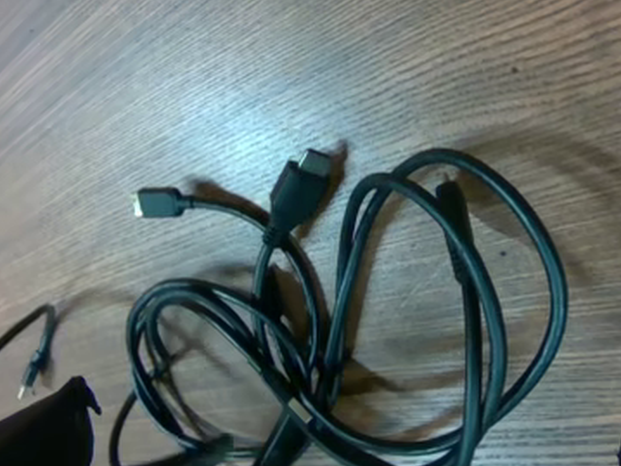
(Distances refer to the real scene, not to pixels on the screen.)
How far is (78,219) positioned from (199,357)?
12.1 centimetres

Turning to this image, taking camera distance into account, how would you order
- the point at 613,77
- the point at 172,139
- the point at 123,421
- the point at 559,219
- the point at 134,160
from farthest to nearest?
the point at 123,421
the point at 134,160
the point at 172,139
the point at 559,219
the point at 613,77

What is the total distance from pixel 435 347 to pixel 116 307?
0.708ft

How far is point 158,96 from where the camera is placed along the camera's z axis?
0.304 m

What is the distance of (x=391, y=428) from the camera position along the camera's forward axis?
10.58 inches

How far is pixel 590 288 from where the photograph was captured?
0.657 ft

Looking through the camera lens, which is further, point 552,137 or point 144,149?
point 144,149

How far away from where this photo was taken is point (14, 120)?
38.5cm

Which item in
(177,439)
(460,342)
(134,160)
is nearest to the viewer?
(460,342)

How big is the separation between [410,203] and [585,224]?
0.230 ft

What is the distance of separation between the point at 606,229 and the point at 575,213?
0.040ft

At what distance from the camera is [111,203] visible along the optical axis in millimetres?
348

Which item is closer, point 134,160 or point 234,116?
point 234,116

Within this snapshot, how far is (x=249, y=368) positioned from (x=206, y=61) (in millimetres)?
163

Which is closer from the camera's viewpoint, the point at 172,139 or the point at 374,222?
the point at 374,222

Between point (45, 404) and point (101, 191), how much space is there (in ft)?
0.921

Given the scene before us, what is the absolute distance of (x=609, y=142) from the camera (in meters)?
0.185

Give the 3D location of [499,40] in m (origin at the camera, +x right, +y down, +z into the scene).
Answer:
(0.070, -0.071, 0.199)

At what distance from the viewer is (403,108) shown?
0.227m

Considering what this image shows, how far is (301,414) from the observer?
274 mm

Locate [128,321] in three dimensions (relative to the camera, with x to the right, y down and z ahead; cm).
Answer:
(-10.5, 5.1, 34.0)

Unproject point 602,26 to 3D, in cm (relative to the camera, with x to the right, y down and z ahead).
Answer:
(9.9, -7.0, 17.8)

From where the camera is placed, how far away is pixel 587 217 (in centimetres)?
19.5
